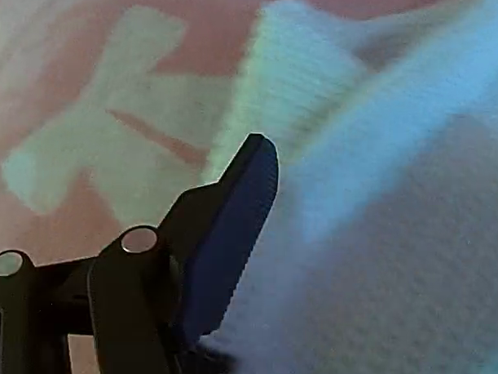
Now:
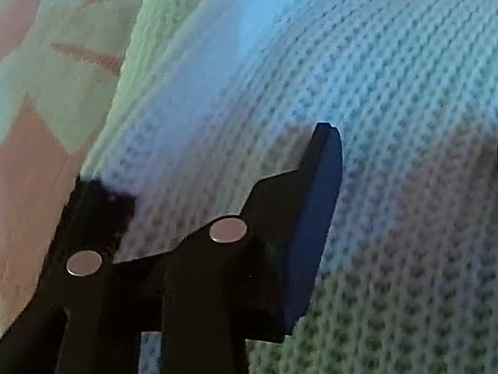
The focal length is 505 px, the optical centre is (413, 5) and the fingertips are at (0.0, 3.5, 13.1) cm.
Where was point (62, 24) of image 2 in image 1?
[124, 88]
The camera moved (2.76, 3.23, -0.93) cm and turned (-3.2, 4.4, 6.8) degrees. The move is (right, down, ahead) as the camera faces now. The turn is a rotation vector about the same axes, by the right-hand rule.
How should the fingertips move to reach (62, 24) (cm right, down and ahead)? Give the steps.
Same point in image 1: (124, 88)
Lens distortion: too large to triangulate
Depth by eye ~ 19.1 cm
Right of the camera ~ -16.2 cm
Down from the camera ~ 0.8 cm
Offset = (right, down, depth) - fingertips = (-16.2, 0.8, 19.1) - (0.0, 3.5, 13.1) = (-16.2, -2.7, 6.0) cm
If I closed now, would that point be between the fingertips? no
